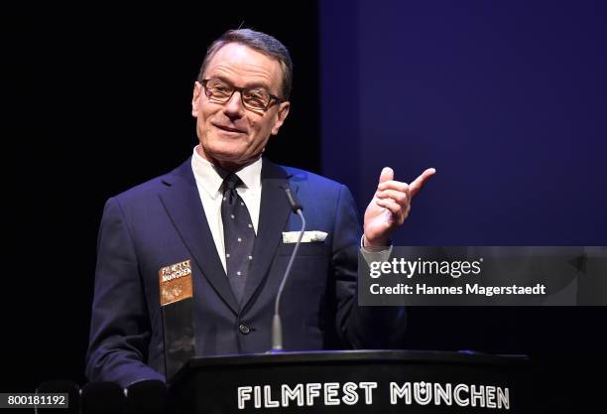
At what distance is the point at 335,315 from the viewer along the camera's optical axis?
576 cm

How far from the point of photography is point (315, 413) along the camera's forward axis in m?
3.73

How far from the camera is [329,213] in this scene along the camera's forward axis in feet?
19.0

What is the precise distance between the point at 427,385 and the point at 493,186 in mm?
3367

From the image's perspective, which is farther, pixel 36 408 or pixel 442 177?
pixel 442 177

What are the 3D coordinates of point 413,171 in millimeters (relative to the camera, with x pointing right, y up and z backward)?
(414, 135, -7148)

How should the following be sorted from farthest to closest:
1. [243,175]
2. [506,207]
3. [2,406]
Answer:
[506,207] → [243,175] → [2,406]

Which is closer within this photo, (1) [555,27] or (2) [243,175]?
(2) [243,175]

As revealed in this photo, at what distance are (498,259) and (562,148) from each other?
1803mm

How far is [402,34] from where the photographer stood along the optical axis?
24.2 ft

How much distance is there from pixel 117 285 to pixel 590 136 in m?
2.37

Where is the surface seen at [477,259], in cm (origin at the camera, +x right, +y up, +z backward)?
(49, -15, -537)

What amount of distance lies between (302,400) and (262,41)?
7.68 ft

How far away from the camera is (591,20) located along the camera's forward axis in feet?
23.8

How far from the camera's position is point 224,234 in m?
5.58

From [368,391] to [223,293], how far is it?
5.26 feet

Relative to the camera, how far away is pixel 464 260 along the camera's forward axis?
534cm

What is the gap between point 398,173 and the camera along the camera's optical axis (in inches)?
282

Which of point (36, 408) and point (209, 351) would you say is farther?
point (209, 351)

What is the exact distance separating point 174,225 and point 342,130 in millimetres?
1817

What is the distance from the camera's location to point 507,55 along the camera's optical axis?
23.9 ft

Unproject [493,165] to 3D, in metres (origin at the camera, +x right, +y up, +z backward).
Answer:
(0.72, 0.16, -7.13)

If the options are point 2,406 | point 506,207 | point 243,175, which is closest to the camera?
point 2,406
